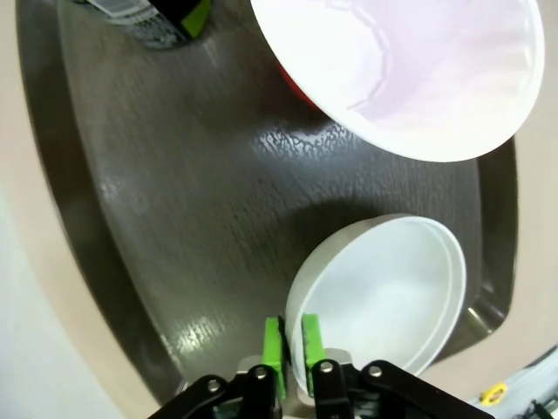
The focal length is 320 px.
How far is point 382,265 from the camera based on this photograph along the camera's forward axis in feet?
0.541

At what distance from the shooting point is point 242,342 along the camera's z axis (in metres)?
0.209

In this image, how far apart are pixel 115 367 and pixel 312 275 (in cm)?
18.7

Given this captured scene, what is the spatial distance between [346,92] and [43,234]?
0.711 ft

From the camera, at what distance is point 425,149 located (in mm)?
73

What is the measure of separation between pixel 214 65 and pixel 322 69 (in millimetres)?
59

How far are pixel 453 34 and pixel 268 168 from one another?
0.120 meters

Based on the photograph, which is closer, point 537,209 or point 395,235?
point 395,235

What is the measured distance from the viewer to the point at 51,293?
0.188 meters

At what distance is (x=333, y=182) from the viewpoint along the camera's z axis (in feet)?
0.604

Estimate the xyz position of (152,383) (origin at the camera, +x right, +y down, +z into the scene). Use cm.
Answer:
(-8.9, 11.9, 18.9)

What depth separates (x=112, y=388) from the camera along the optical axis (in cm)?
21.5

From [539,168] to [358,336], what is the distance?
0.207 meters

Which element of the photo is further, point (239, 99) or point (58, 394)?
point (58, 394)

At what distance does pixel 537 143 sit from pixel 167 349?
13.15 inches

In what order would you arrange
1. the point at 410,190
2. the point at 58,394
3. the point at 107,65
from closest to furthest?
the point at 107,65
the point at 410,190
the point at 58,394

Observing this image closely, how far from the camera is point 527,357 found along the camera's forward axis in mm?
264

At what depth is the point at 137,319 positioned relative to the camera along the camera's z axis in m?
0.189

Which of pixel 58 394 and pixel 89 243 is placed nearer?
pixel 89 243

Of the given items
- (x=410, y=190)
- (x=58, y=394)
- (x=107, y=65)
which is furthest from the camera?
(x=58, y=394)

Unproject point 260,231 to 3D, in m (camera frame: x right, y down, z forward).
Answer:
(-0.011, 0.010, 0.188)

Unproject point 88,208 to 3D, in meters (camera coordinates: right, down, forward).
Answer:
(-0.115, -0.004, 0.168)

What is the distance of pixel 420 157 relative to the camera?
0.072 metres
